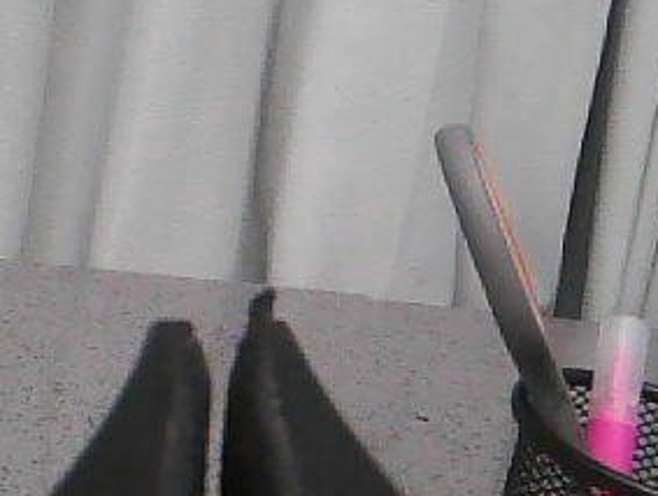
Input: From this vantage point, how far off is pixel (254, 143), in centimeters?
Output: 69.7 centimeters
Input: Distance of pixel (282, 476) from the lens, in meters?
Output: 0.087 meters
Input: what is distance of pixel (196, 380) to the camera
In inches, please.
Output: 3.9 inches
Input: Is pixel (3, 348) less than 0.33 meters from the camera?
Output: no
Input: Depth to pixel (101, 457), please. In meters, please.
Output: 0.087 meters
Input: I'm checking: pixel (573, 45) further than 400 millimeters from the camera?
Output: yes
